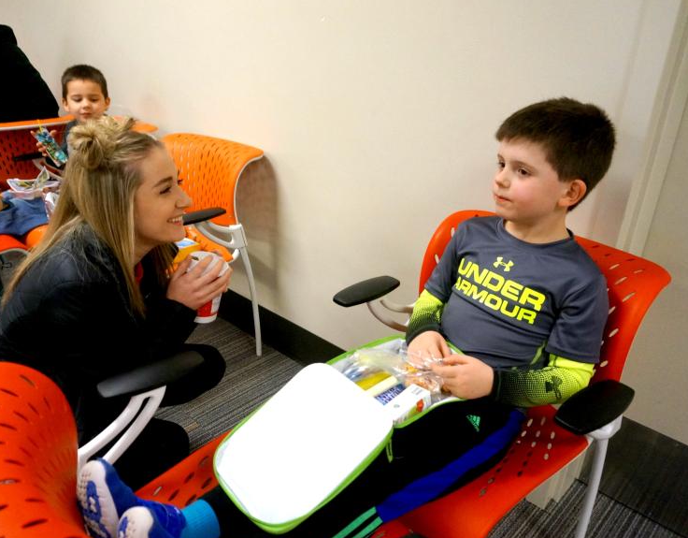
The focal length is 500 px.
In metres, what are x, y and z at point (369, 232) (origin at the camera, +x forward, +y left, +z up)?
(1.75, -0.09, 0.13)

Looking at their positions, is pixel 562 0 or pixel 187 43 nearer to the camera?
pixel 562 0

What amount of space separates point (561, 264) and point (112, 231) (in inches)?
39.7

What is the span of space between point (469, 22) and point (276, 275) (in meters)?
1.29

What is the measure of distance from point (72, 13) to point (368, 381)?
2.76 m

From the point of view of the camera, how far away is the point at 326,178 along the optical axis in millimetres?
1814

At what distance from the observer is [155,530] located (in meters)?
0.55

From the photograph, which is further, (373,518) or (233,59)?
(233,59)

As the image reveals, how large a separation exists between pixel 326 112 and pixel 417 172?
417mm

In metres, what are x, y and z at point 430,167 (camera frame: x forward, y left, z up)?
(1.50, -0.26, 0.31)

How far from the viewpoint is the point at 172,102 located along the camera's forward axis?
2324mm

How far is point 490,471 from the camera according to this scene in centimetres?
106

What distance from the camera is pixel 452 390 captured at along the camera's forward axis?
3.43 ft

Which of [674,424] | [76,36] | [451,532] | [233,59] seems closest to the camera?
[451,532]

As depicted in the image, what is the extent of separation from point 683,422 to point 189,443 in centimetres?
151

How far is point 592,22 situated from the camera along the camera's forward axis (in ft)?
3.65

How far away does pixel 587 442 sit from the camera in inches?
43.0

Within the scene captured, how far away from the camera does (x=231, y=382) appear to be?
6.97ft

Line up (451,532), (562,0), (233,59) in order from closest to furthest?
1. (451,532)
2. (562,0)
3. (233,59)

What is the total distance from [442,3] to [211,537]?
137cm

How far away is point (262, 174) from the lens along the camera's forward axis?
205 centimetres

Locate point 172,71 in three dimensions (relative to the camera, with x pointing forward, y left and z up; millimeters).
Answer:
(2249, 778, 893)

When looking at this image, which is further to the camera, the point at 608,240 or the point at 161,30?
the point at 161,30
